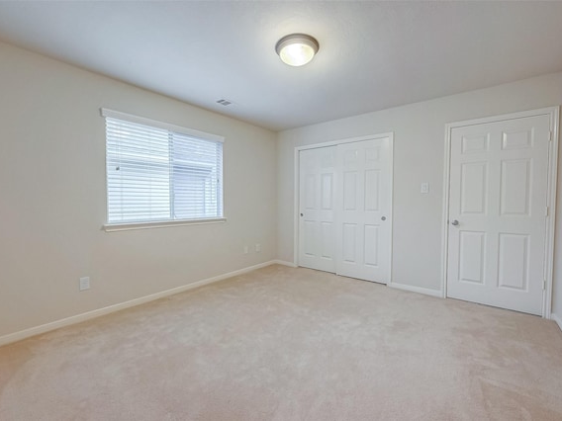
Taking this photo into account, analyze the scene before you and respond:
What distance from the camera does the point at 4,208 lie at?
214 cm

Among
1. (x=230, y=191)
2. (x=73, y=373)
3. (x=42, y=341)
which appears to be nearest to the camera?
(x=73, y=373)

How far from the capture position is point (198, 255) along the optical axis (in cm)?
363

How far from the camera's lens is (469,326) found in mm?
2492

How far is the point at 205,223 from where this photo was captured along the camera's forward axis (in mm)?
3706

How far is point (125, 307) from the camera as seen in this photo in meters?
2.87

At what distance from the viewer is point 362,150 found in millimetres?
3901

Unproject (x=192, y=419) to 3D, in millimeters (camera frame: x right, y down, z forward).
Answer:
(-472, 1112, 1417)

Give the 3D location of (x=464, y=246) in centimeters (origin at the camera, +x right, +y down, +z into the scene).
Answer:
(212, 42, 313)

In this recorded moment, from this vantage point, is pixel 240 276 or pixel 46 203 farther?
pixel 240 276

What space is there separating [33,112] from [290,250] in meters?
3.72

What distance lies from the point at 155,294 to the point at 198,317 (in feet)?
2.70

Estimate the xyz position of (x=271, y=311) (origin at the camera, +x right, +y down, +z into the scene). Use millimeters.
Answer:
(-102, 1062, 2804)

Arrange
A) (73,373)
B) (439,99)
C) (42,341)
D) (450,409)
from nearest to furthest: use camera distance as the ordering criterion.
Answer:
(450,409), (73,373), (42,341), (439,99)

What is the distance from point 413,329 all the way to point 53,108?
3.79m

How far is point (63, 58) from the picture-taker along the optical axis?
235cm

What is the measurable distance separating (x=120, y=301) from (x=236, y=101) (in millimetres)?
2666

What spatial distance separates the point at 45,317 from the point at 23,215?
918mm

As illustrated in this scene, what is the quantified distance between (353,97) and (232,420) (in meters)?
3.26

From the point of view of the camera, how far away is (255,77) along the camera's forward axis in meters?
2.68

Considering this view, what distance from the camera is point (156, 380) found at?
1.72 metres

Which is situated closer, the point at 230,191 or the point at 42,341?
the point at 42,341

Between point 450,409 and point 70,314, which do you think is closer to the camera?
point 450,409
